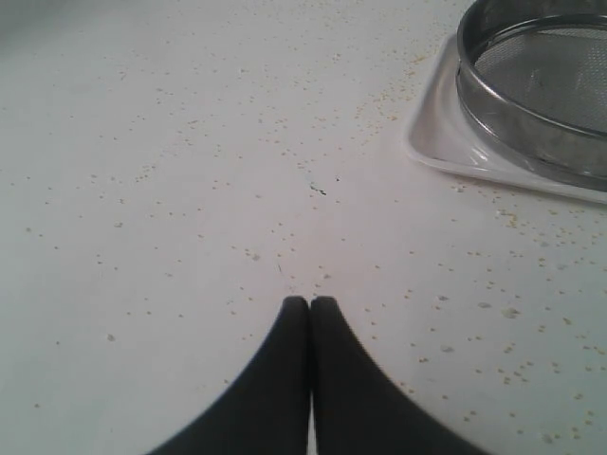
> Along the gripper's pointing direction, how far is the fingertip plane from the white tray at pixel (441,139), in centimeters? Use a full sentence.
In the gripper's forward direction, the gap from the tips to the white tray at pixel (441,139) measures 23.9 cm.
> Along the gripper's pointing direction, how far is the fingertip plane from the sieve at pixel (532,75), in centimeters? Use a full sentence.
In the gripper's forward direction, the gap from the tips to the sieve at pixel (532,75) measures 28.0 cm.
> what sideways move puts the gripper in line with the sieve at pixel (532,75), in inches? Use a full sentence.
Centering the tool tip on the sieve at pixel (532,75) calls for a sideways translation of 7.0 in right.
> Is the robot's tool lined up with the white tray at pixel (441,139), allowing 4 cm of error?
No
